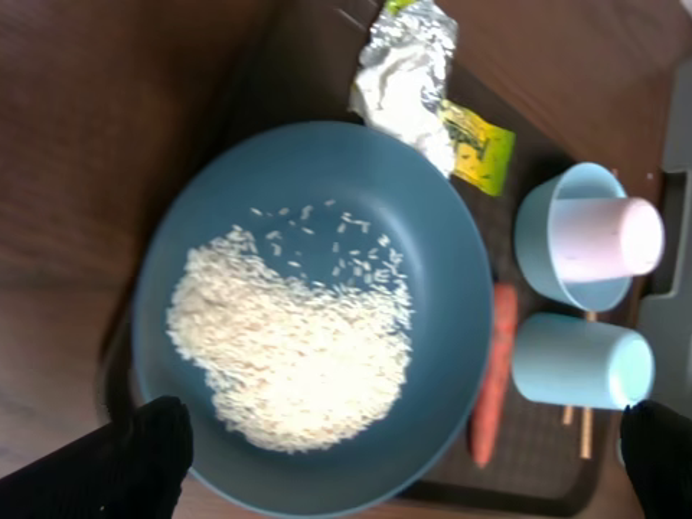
Where does the foil wrapper at (x=407, y=55) sit relative to the end effector, in its frame, along all three axes?
A) right by 0.1 centimeters, up by 5.9 centimeters and forward by 23.4 centimeters
B) right by 0.1 centimeters, down by 5.9 centimeters and forward by 23.4 centimeters

A

Which way must you shift to be aligned with the yellow-green packet at (x=483, y=142): left or right?
A) left
B) right

B

How far must you still advance to be level with the yellow-green packet at (x=483, y=142)?
A) 27.9 centimeters
B) 16.8 centimeters

A

